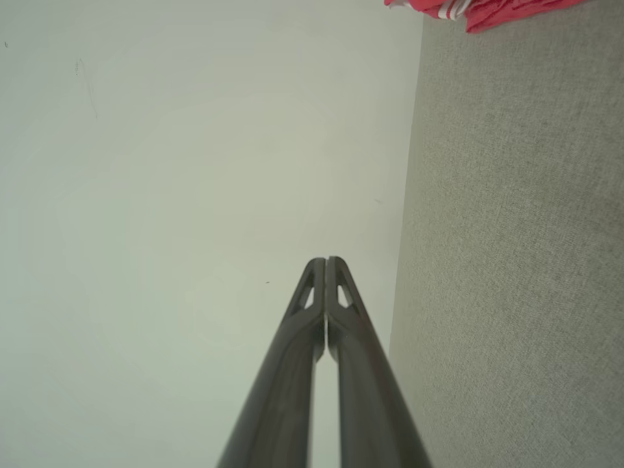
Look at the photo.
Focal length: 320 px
What distance separates the spot at pixel (606, 137) from the camera? A rough figure will do. 13 cm
Estimate the distance from the camera to the spot at pixel (611, 151). A rough figure will do. 13 cm
Quick one: depth of the spot at pixel (518, 178)? A rough figure will do. 19 cm
Looking at this photo, what's the depth of the spot at pixel (279, 235)? A rough figure will do. 51 cm
